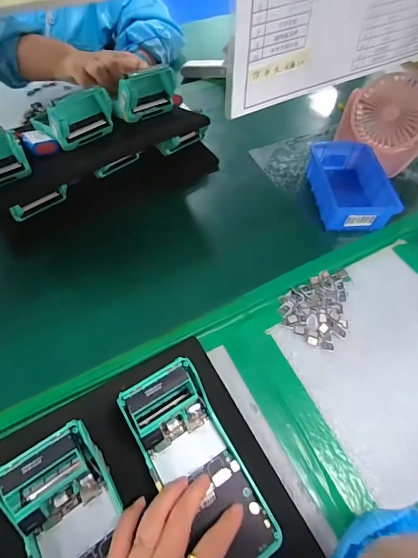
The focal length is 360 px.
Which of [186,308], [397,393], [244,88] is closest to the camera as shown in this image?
[244,88]

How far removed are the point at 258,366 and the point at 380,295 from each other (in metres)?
0.199

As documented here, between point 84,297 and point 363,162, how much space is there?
478 mm

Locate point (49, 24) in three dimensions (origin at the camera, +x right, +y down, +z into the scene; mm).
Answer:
(-344, -552, 696)

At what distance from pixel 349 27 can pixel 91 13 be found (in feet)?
2.446

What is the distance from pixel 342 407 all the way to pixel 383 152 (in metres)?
0.411

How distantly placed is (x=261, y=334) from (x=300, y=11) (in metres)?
0.343

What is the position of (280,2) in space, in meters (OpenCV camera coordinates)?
(0.038, -0.148, 0.176)

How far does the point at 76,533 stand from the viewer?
327 millimetres

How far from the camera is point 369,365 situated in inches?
17.67

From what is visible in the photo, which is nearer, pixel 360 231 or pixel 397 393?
pixel 397 393

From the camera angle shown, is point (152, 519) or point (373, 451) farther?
point (373, 451)

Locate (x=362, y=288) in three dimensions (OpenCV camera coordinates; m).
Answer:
(0.207, 0.010, 0.496)

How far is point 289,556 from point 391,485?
130 mm

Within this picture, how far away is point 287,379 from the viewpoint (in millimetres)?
431

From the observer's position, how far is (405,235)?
1.835ft

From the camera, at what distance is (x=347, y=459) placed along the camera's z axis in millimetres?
392

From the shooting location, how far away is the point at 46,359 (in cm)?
45.9

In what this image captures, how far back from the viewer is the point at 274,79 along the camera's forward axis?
21.1cm

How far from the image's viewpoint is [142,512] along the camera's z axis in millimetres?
314

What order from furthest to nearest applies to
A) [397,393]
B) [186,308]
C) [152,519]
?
[186,308]
[397,393]
[152,519]

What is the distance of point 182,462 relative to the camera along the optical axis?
0.359m
